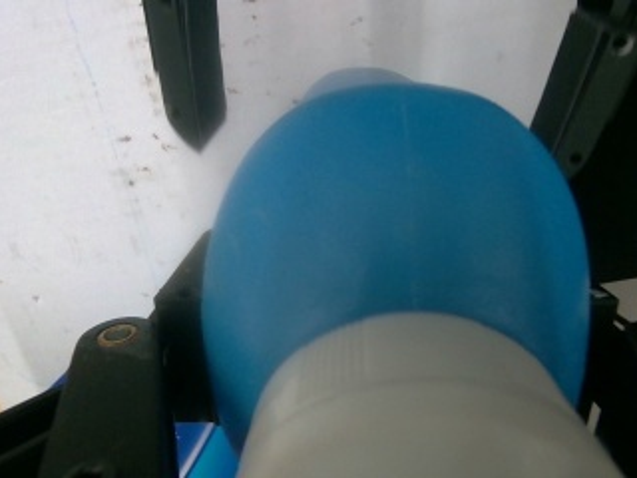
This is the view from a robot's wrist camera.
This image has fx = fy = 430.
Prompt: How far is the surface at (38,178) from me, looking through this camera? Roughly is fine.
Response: 13 in.

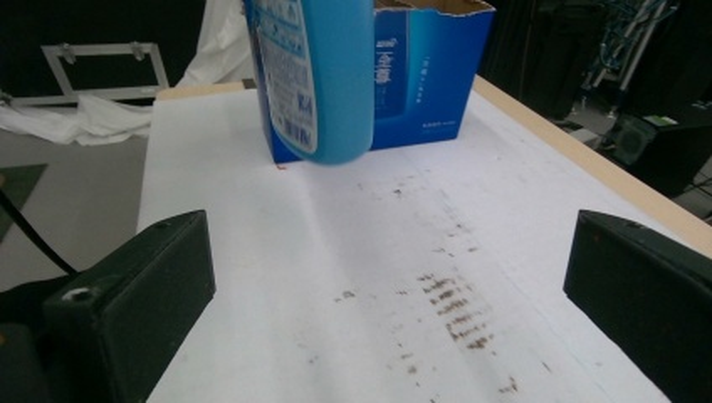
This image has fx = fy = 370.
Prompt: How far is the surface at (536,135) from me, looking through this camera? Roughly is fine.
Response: 21 in.

